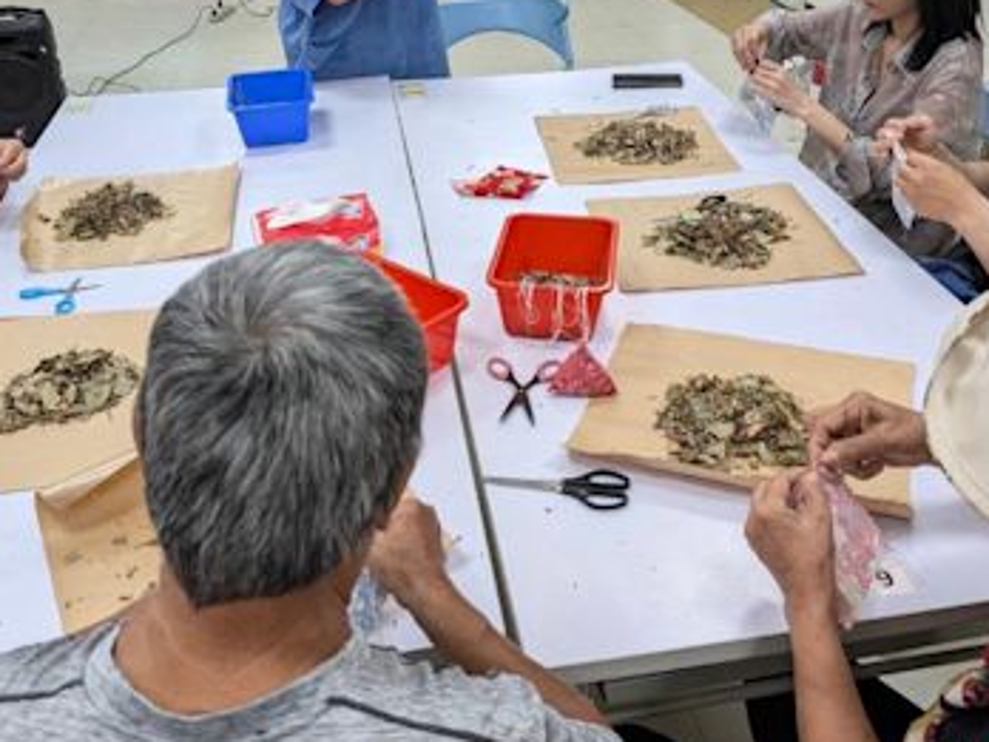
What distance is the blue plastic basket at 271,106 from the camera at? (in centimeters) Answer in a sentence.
In this image, the depth of the blue plastic basket at 271,106 is roughly 242 centimeters.

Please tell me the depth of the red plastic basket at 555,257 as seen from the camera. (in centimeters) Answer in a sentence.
The camera is separated from the red plastic basket at 555,257 by 197 centimeters.

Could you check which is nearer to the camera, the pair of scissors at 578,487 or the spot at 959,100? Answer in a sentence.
The pair of scissors at 578,487 and the spot at 959,100 differ in depth, and the closer of them is the pair of scissors at 578,487.

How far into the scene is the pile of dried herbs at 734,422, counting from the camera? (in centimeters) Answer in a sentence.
The estimated depth of the pile of dried herbs at 734,422 from the camera is 166 centimeters.

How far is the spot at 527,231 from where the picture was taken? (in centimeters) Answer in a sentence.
In this image, the depth of the spot at 527,231 is roughly 195 centimeters.

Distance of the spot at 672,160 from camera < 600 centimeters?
Yes.

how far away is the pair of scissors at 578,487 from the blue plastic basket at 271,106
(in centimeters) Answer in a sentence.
The segment joining the blue plastic basket at 271,106 and the pair of scissors at 578,487 has a length of 113 centimeters.

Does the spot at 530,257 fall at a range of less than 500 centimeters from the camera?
Yes.

